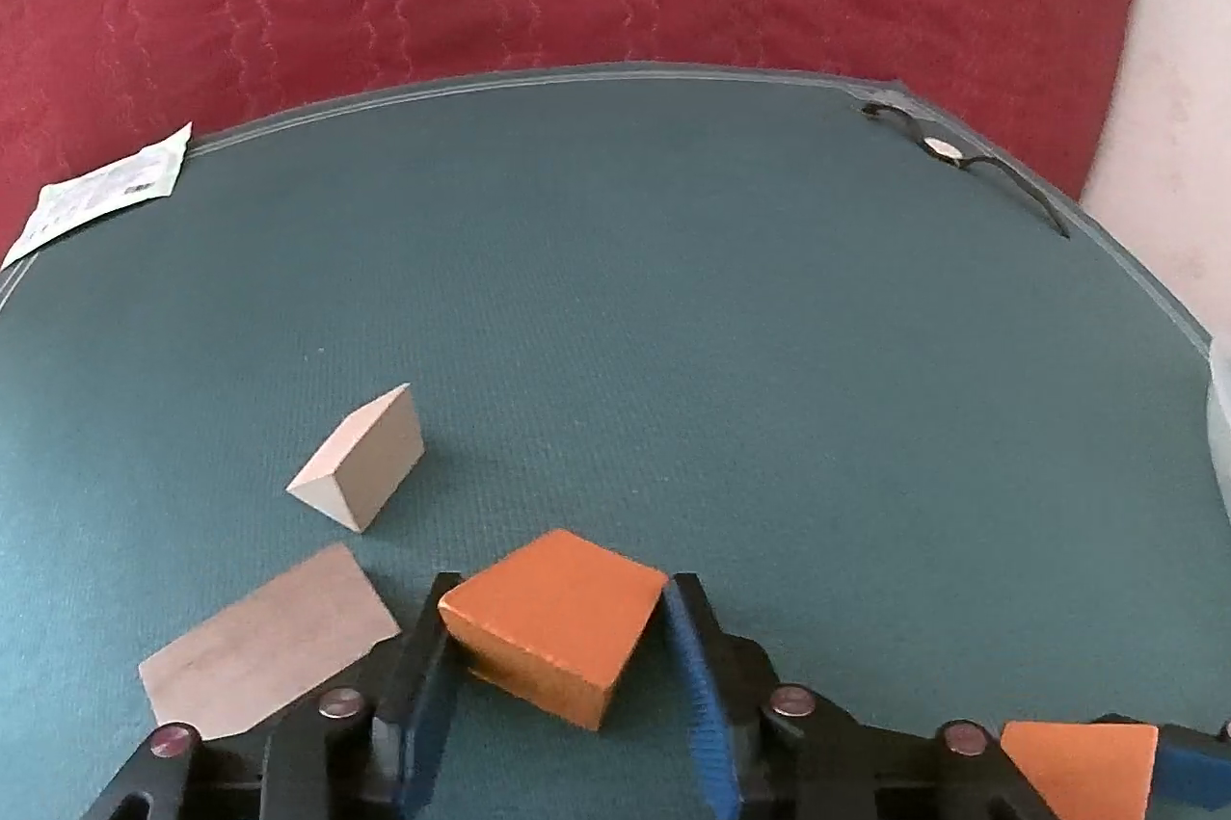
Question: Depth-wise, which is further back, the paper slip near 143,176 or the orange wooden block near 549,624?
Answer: The paper slip

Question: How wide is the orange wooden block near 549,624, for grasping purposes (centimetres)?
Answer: 3.1 centimeters

